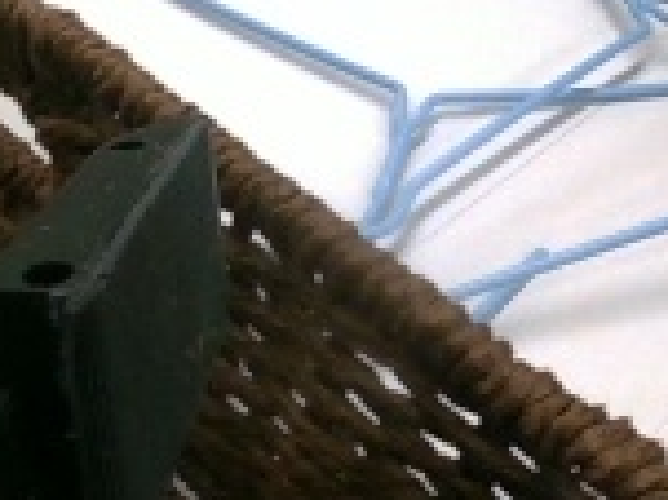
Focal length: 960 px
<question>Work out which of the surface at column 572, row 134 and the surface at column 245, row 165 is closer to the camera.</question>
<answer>the surface at column 245, row 165</answer>
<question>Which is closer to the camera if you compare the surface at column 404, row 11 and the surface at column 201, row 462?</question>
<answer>the surface at column 201, row 462</answer>
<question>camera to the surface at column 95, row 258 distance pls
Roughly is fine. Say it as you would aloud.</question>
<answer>eight centimetres</answer>
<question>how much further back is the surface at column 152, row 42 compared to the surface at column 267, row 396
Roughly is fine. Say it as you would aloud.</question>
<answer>eighteen centimetres</answer>
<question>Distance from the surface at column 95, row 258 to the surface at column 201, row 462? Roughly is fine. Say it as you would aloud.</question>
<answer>sixteen centimetres</answer>
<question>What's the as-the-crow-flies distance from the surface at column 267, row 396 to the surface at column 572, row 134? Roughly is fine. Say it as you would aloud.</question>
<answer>twenty centimetres</answer>
